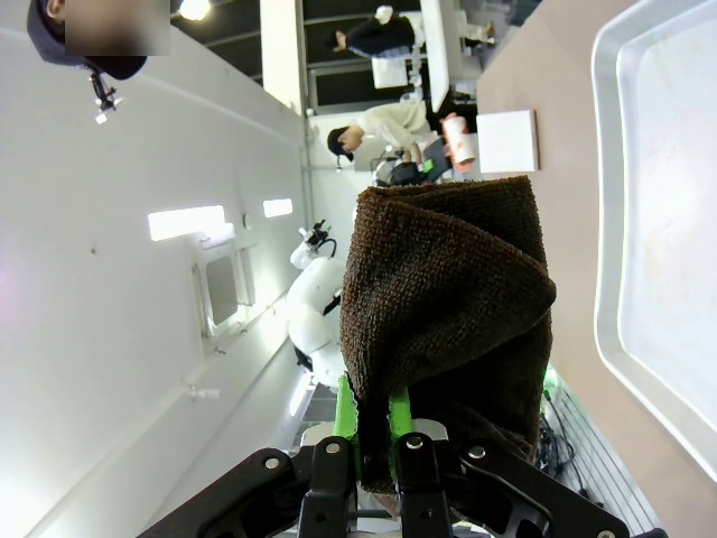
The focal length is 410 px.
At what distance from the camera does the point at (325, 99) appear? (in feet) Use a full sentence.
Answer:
The distance from the camera to the point at (325, 99) comes out to 19.5 ft.
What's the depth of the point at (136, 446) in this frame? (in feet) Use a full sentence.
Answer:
The camera is separated from the point at (136, 446) by 6.7 ft.
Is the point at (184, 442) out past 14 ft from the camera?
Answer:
no
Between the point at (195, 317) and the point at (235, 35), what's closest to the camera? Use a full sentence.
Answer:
Looking at the point at (195, 317) and the point at (235, 35), the camera sits closer to the point at (195, 317).
